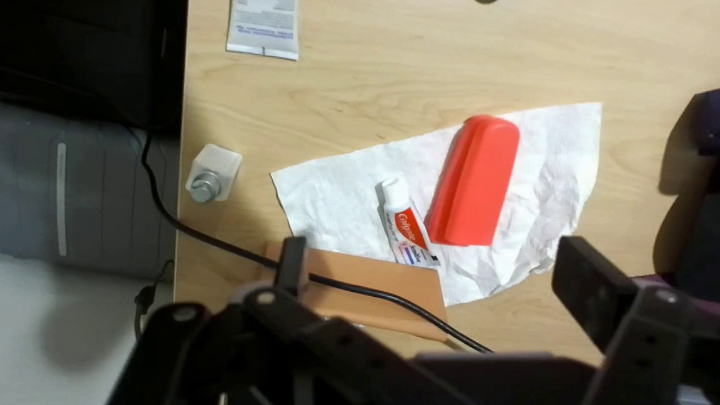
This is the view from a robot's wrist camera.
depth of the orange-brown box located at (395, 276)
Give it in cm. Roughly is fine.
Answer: Approximately 42cm.
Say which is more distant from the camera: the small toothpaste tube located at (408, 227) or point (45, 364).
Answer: Point (45, 364).
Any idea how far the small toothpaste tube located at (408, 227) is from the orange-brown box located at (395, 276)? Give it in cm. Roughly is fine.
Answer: Approximately 5cm.
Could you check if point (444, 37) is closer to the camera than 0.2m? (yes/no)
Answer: No.
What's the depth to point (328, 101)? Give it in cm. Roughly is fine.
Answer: Approximately 37cm.
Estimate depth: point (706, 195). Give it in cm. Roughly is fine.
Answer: Approximately 43cm.
